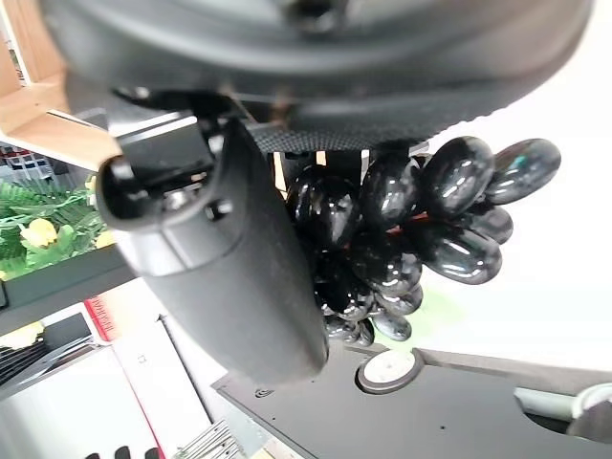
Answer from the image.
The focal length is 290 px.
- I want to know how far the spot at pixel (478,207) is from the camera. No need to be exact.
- 10 cm
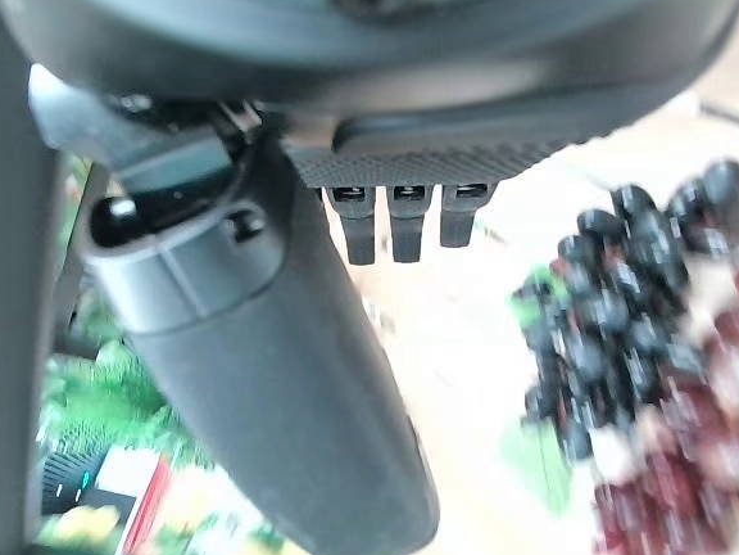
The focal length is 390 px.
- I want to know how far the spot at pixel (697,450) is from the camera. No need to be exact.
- 18 cm
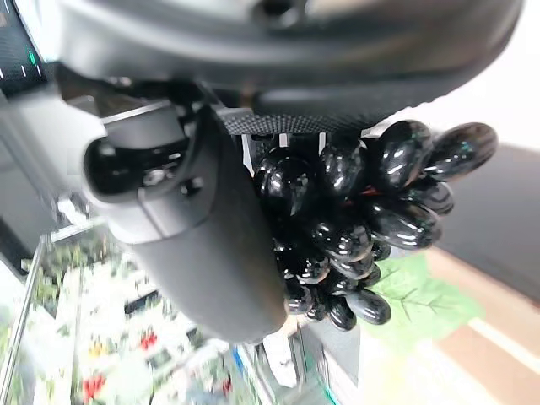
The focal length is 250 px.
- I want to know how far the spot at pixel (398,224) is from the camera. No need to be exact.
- 9 cm
